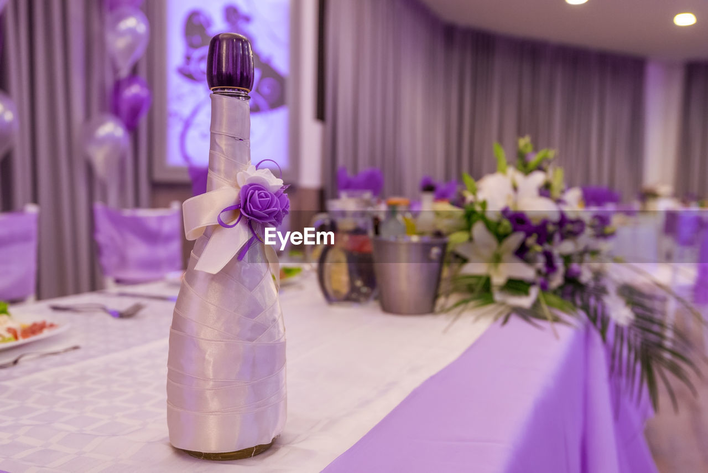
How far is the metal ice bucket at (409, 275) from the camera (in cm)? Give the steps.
Edges: (409, 236), (409, 315)
Actual size ≈ 13.6 cm
Size in the image = 315 - 236 = 79 px
Focal length ≈ 510 px
Depth = focal length · actual size / size in the image = 510 · 13.6 / 79 = 87.8 cm
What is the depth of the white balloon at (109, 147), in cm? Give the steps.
Edges: (105, 113), (105, 180)
Actual size ≈ 33.1 cm
Size in the image = 180 - 113 = 67 px
Depth = focal length · actual size / size in the image = 510 · 33.1 / 67 = 252.0 cm
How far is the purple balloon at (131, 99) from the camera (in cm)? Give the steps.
Edges: (131, 74), (131, 130)
Actual size ≈ 29.7 cm
Size in the image = 130 - 74 = 56 px
Depth = focal length · actual size / size in the image = 510 · 29.7 / 56 = 270.5 cm
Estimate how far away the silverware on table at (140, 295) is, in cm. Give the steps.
Edges: (103, 292), (176, 298)
Actual size ≈ 15.1 cm
Size in the image = √((176 - 103)² + (298 - 292)²) = 73 px
Depth = focal length · actual size / size in the image = 510 · 15.1 / 73 = 105.5 cm
